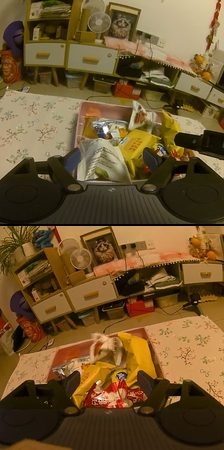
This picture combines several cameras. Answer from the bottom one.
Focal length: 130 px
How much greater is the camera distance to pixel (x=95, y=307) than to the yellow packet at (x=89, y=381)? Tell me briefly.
By about 84.2 cm.
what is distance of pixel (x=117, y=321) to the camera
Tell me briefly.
Looks like 110.3 cm.
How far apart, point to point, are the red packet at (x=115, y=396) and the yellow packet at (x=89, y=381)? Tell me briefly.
Around 6.9 cm.
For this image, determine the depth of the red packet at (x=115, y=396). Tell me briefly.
Somewhere near 17.7 cm.
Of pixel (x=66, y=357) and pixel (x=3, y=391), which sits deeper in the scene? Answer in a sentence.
It's pixel (x=3, y=391).
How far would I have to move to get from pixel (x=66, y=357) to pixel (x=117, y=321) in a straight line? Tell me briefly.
Straight line: 78.6 cm.
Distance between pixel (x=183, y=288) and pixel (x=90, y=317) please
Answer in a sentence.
The distance is about 87.1 cm.
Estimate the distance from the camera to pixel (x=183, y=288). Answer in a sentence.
I'd say 92.8 cm.
